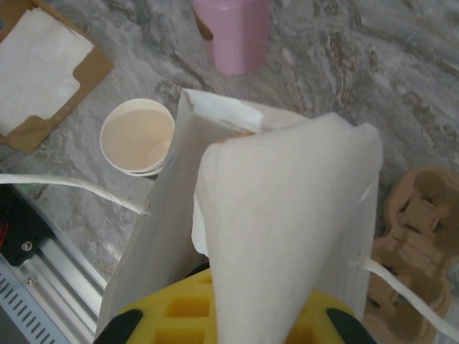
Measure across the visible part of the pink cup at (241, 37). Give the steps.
Actual size ≈ 9.8 cm
Edges: (203, 37), (267, 37)
Size in the image = 267 − 203 = 64 px
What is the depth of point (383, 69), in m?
0.446
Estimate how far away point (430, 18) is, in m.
0.461
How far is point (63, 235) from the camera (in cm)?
42.2
